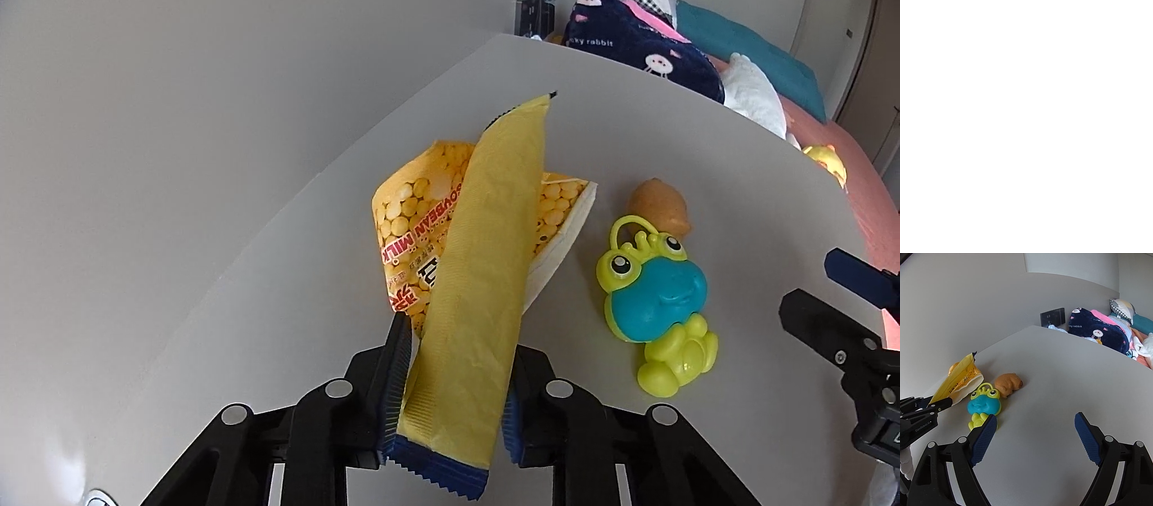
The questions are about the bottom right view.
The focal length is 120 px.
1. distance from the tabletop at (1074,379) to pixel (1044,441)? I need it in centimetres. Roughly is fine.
Measured in 3D, the distance from the tabletop at (1074,379) to pixel (1044,441) is 12 centimetres.
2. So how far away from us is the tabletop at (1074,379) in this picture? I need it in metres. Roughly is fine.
The range from the camera to the tabletop at (1074,379) is 0.20 metres.
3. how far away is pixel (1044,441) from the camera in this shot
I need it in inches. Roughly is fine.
Pixel (1044,441) is at a depth of 5 inches.
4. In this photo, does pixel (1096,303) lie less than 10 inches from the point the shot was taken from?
No
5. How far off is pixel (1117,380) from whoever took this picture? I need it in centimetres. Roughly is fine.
Pixel (1117,380) lies at roughly 18 centimetres from the camera.
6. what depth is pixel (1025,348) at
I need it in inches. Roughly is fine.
The distance between the lens and pixel (1025,348) is 12 inches.
